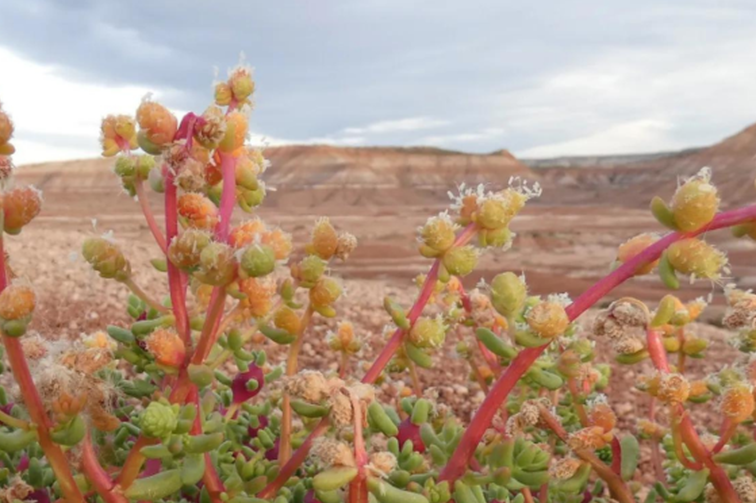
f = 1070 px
- Next, the distance between the flowering stem at (31, 390) and the red stem at (173, 269).
- 2.0 cm
